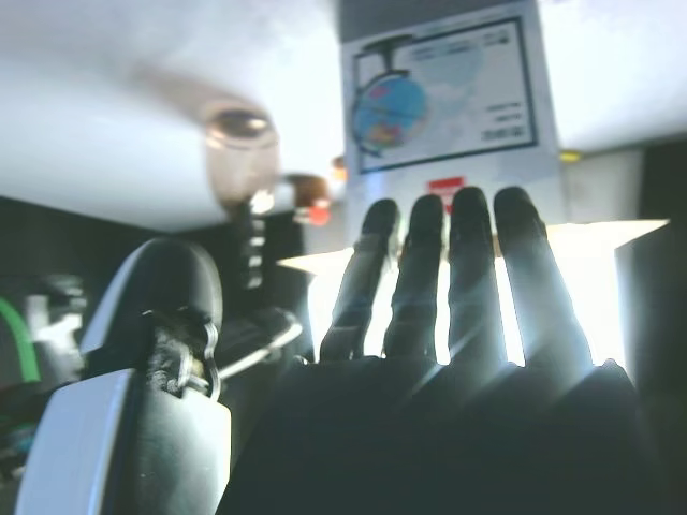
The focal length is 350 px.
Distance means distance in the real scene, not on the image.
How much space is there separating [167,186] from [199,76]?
0.843 ft

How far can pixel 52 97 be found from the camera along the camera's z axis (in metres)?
0.32

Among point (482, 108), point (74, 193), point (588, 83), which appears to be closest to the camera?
point (482, 108)

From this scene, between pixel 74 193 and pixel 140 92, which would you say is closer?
pixel 140 92

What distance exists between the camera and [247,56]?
275 mm

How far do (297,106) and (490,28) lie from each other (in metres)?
0.18

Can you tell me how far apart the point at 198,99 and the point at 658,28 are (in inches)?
14.85

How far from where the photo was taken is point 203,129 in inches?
14.56

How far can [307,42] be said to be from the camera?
261 millimetres

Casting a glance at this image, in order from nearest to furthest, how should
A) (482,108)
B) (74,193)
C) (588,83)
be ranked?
1. (482,108)
2. (588,83)
3. (74,193)

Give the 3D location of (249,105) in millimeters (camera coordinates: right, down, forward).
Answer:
(-109, -154, 332)

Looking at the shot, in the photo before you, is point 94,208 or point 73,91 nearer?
point 73,91

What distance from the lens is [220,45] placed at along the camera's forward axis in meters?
0.26

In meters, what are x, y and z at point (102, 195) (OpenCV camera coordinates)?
(-0.406, -0.111, 0.537)

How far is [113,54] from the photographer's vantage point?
27.1cm

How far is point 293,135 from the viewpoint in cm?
38.0

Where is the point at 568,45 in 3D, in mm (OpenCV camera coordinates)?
(156, -169, 262)

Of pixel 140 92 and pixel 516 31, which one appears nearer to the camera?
pixel 516 31

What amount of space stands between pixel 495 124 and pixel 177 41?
0.792ft

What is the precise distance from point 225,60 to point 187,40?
30 millimetres

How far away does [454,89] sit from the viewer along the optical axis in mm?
223

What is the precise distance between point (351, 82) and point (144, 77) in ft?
0.63

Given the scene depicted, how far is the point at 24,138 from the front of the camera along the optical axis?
1.254ft
